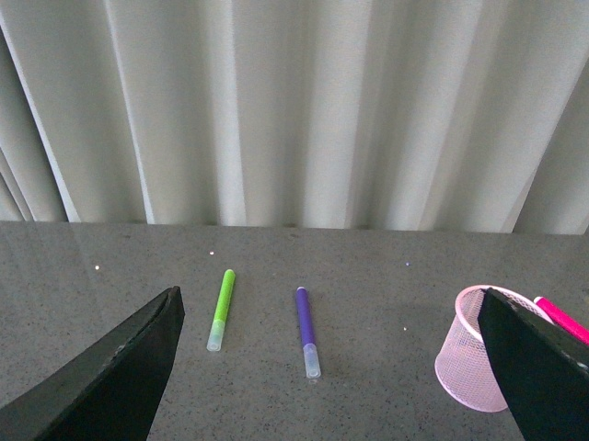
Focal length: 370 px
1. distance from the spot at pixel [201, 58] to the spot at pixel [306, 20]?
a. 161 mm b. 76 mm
a
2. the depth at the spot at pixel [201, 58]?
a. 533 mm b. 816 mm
a
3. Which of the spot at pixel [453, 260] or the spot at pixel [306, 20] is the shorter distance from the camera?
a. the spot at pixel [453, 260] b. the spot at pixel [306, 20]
b
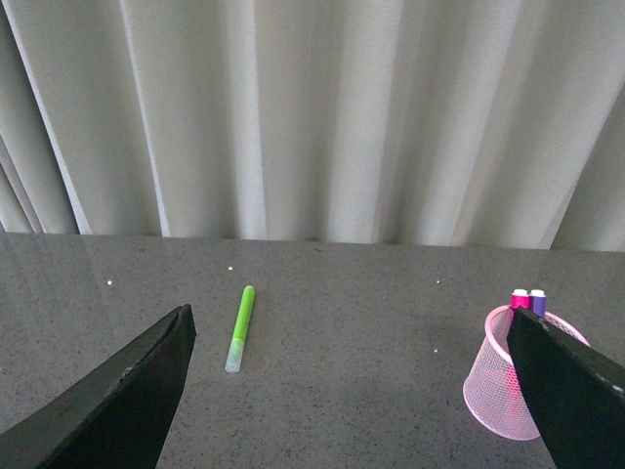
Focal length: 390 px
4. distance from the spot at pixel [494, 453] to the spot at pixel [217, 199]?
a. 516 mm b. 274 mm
a
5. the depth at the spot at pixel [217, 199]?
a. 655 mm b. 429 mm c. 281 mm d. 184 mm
a
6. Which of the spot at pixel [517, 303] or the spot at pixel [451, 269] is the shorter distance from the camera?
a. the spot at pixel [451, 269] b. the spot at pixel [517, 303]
b
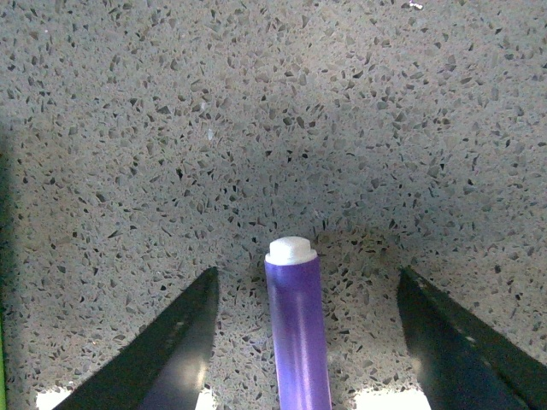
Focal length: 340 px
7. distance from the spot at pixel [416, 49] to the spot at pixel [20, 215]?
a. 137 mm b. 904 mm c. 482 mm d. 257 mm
a
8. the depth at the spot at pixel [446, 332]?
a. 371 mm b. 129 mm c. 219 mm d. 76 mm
d
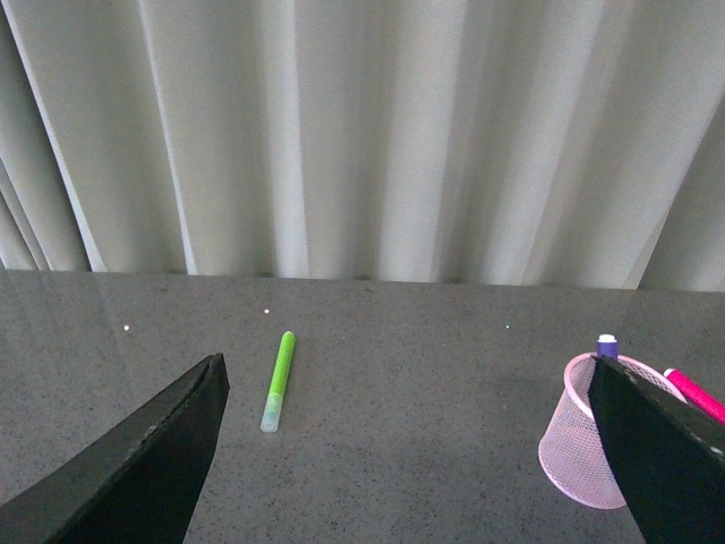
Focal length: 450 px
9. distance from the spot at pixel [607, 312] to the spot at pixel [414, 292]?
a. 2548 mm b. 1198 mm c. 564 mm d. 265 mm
d
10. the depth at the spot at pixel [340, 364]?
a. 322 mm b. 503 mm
b
